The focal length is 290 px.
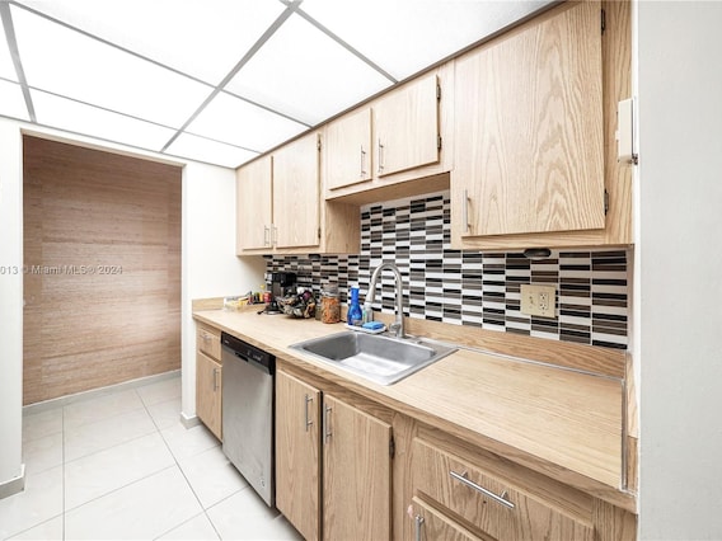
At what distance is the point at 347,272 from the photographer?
196 centimetres

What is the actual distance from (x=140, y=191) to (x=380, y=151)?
2.59m

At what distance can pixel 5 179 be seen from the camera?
5.00 ft

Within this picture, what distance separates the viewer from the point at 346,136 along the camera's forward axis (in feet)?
4.89

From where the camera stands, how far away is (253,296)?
2457mm

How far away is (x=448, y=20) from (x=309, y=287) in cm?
176

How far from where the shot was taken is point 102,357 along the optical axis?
2616 millimetres

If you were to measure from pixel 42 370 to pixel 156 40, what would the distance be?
2.76 meters

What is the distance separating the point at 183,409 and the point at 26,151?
2.26 metres

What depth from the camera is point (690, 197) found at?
15.3 inches

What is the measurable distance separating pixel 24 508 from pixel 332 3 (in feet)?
8.39

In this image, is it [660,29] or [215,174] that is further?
[215,174]

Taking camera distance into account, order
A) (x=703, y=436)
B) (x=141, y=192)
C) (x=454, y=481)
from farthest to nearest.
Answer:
(x=141, y=192) → (x=454, y=481) → (x=703, y=436)

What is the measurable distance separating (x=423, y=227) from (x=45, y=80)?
1806 millimetres

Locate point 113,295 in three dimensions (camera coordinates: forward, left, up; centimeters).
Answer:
(267, 224, -22)

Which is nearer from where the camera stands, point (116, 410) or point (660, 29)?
point (660, 29)

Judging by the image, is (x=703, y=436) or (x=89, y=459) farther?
(x=89, y=459)

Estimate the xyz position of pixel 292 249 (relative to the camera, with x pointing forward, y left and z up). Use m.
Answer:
(1.87, 0.44, 0.14)

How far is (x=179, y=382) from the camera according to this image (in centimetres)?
294

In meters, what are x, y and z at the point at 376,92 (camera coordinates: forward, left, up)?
(1.33, -0.07, 0.82)

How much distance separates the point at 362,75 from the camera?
1211 mm

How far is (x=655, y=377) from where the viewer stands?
405mm

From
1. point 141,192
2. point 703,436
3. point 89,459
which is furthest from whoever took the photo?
point 141,192
